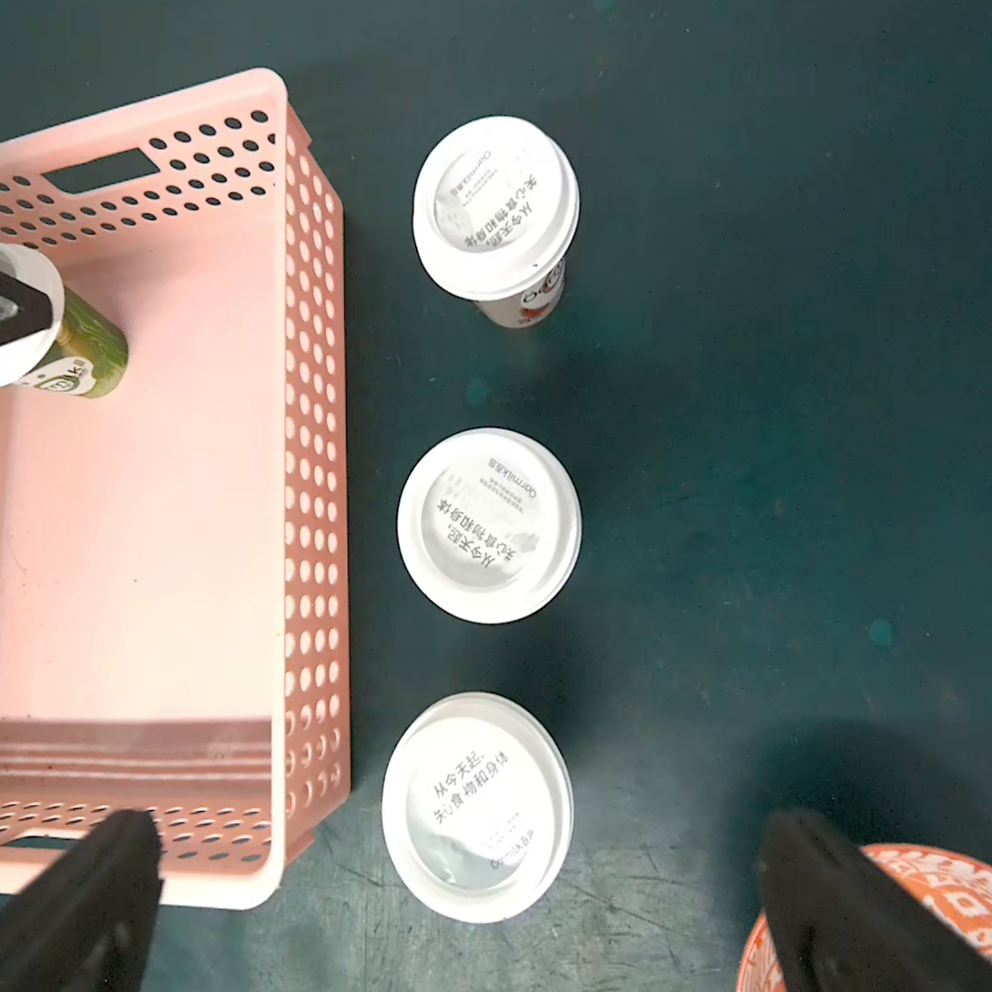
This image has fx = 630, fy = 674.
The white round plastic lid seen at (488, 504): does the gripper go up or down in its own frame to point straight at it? In gripper coordinates, pointing straight at the white round plastic lid seen at (488, 504) requires the gripper to move down.
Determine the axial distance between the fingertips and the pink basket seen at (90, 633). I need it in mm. 233 mm in the pointing direction.
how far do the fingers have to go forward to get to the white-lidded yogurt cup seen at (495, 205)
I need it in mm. The white-lidded yogurt cup seen at (495, 205): 232 mm.
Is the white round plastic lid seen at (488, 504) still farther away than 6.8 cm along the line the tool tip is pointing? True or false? True
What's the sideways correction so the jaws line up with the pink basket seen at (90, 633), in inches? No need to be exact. For the pink basket seen at (90, 633): 8 in to the left.
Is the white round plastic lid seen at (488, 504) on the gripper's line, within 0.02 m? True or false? False
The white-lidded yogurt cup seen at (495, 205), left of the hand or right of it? Right!
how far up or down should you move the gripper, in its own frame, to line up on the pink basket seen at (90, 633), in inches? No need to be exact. For the arm to point straight at the pink basket seen at (90, 633), its up/down shift in gripper coordinates is 6 in down.
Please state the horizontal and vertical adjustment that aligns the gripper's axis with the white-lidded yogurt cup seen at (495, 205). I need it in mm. The sideways and vertical offset from the gripper's axis to the white-lidded yogurt cup seen at (495, 205) is 20 mm to the right and 71 mm up.
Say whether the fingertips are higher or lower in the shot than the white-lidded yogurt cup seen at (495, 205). The fingertips are lower in the shot.
